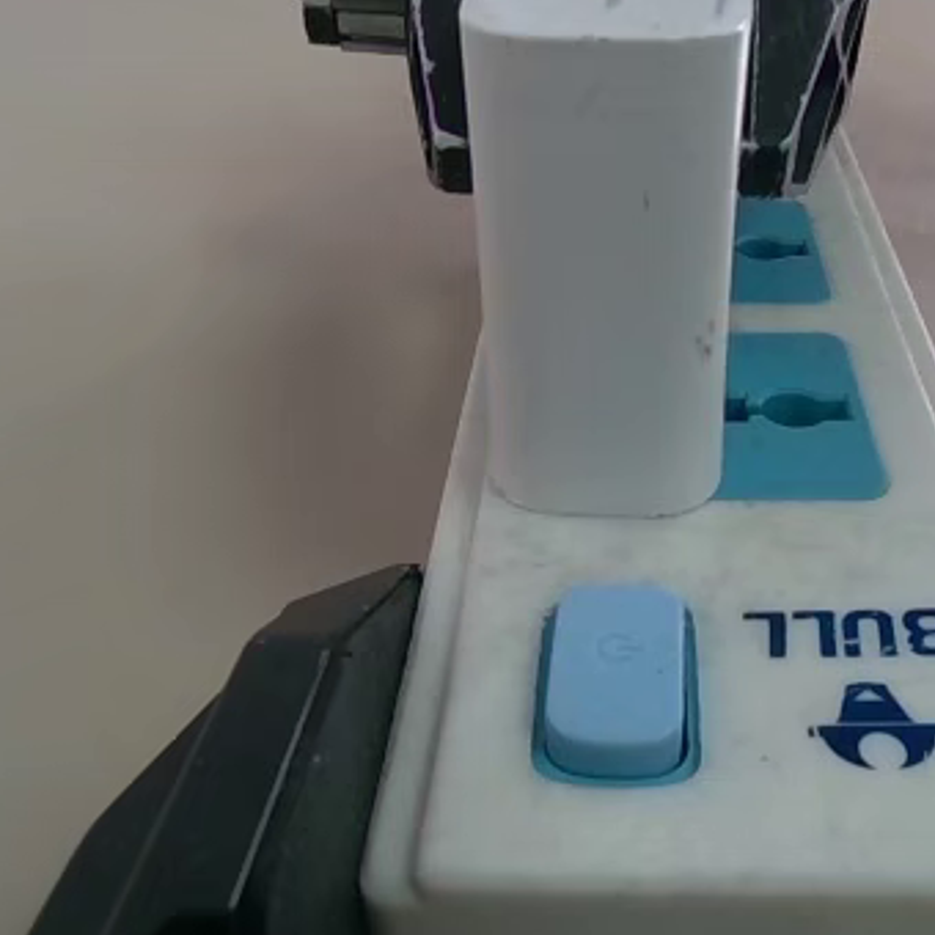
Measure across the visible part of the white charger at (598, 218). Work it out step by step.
Actual size ≈ 2.1 cm
Edge pixels: (477, 218), (732, 218)
Size in the image = 732 - 477 = 255 px
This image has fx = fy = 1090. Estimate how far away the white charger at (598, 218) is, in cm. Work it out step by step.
Distance from the camera = focal length × actual size / size in the image = 1090 × 2.1 / 255 = 9.0 cm
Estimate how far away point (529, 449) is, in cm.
10.3
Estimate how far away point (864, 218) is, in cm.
16.8
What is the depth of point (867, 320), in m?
0.14
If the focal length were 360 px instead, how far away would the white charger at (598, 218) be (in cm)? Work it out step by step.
Distance from the camera = focal length × actual size / size in the image = 360 × 2.1 / 255 = 3.0 cm
